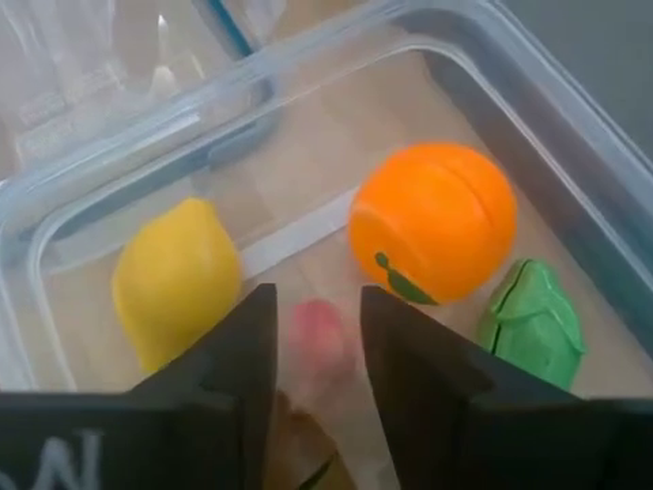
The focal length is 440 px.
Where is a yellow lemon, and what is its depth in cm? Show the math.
Location: (176, 283)
Edges: (120, 316), (234, 246)
Size in the image = sqrt((234 - 120)^2 + (316 - 246)^2) = 134 px
Actual size ≈ 4.3 cm
Distance from the camera = focal length * actual size / size in the image = 440 * 4.3 / 134 = 14.1 cm
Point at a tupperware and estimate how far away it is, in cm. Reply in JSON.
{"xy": [15, 79], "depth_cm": 21.5}
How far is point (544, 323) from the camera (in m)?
0.14
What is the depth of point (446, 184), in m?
0.14
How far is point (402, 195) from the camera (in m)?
0.14
